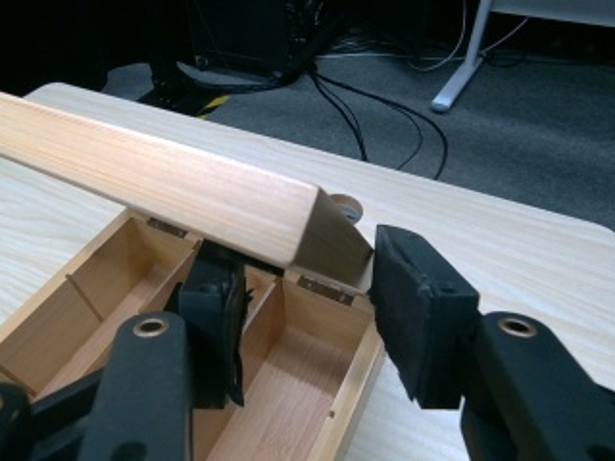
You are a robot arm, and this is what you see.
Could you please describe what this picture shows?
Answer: A black two-fingered gripper is positioned over an open wooden box with divided compartments, with its raised lid between the fingers, on a light wood-grain table.
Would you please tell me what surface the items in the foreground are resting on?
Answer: They are on a light-coloured table with a wood-grain pattern.
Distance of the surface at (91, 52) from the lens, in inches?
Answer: About 59.2 in
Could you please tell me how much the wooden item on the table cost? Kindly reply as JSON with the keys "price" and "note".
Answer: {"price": null, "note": "I'm sorry, but the price can't be determined from the photo."}
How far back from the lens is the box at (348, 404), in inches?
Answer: About 8.9 in
